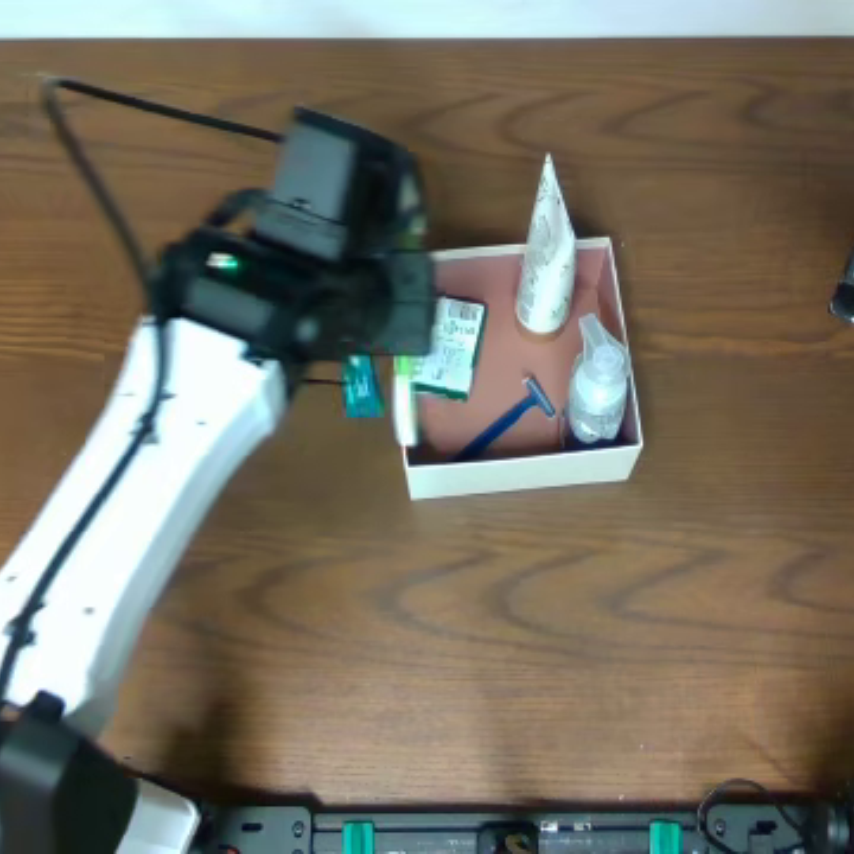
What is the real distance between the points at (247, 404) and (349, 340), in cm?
15.6
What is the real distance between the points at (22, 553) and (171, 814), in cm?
28.3
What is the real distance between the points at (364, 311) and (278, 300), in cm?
12.5
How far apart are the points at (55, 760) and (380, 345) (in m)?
0.35
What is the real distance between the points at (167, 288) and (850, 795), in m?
0.54
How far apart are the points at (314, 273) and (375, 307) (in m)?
0.13
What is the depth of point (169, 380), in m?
0.48
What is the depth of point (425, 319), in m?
0.67
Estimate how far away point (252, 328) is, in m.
0.49
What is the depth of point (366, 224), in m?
0.58
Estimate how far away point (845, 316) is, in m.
0.65
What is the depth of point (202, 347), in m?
0.49
